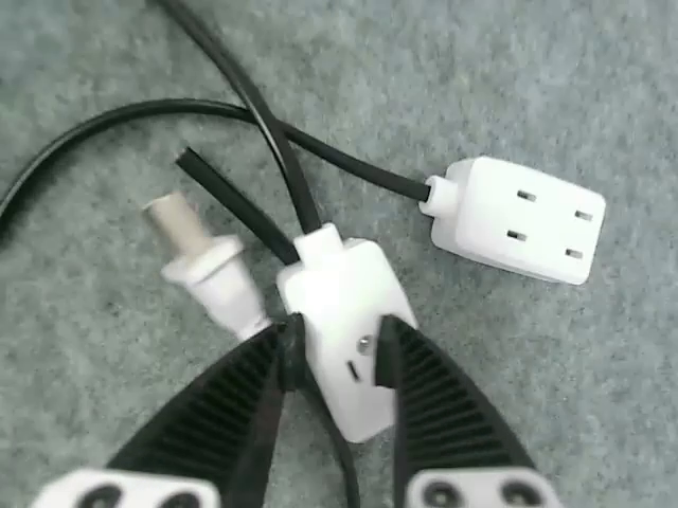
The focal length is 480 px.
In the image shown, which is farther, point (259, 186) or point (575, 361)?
point (575, 361)

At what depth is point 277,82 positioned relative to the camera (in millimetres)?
120

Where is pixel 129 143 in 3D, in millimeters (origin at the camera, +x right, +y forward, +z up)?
(-51, 111, 26)

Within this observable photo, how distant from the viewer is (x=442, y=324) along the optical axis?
0.476 feet

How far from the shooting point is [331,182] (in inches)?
5.04

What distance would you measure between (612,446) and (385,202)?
0.418 feet

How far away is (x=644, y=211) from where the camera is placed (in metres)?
0.17

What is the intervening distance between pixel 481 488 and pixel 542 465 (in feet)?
0.35

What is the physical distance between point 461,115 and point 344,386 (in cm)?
8.4

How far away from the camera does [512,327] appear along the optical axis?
153 millimetres

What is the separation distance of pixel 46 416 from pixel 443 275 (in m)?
0.11

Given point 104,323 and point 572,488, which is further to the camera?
point 572,488

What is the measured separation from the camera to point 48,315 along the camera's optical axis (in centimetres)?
11.0

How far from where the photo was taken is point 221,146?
0.387 feet

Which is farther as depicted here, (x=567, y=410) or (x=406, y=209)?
(x=567, y=410)

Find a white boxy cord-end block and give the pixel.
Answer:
[344, 287]

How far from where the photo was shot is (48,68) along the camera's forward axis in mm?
104

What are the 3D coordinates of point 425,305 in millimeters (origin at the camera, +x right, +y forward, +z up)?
(23, 142, -15)

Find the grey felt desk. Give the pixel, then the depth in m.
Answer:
(593,402), 0.169 m

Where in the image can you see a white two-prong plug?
(213, 275)
